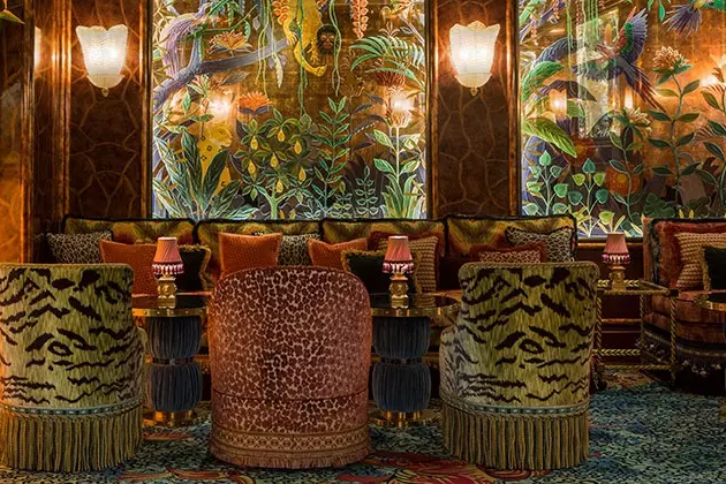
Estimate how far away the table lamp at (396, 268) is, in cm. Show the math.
Endpoints: (400, 235), (392, 308)
Physical span ~ 37.5 cm
Span in the image = sqrt((400 - 392)**2 + (308 - 235)**2) = 73 px
Focal length ~ 890 px
Distance from the camera = focal length * physical span / span in the image = 890 * 37.5 / 73 = 457.2 cm
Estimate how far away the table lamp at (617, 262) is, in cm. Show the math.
Endpoints: (615, 232), (615, 291)
Physical span ~ 37.0 cm
Span in the image = 291 - 232 = 59 px
Distance from the camera = focal length * physical span / span in the image = 890 * 37.0 / 59 = 558.1 cm
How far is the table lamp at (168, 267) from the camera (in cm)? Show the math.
Endpoints: (168, 236), (168, 307)
Physical span ~ 36.0 cm
Span in the image = 307 - 236 = 71 px
Distance from the camera = focal length * physical span / span in the image = 890 * 36.0 / 71 = 451.3 cm
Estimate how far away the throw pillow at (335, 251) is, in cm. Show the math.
Endpoints: (308, 249), (366, 249)
Physical span ~ 38.3 cm
Span in the image = 366 - 308 = 58 px
Distance from the camera = focal length * physical span / span in the image = 890 * 38.3 / 58 = 587.7 cm
